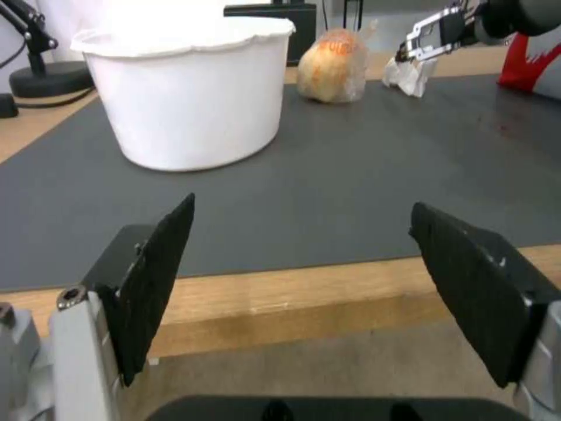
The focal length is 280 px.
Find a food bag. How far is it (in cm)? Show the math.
Pixel: (332, 68)
Endpoints: (304, 53), (367, 64)
Size in pixels = sqrt((367 - 304)**2 + (64 - 53)**2) = 64 px
Real size ~ 9.6 cm
Distance from the camera = focal length * real size / size in pixels = 280 * 9.6 / 64 = 42.0 cm
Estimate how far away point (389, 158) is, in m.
0.290
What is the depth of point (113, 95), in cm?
24.7
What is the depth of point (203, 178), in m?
0.270
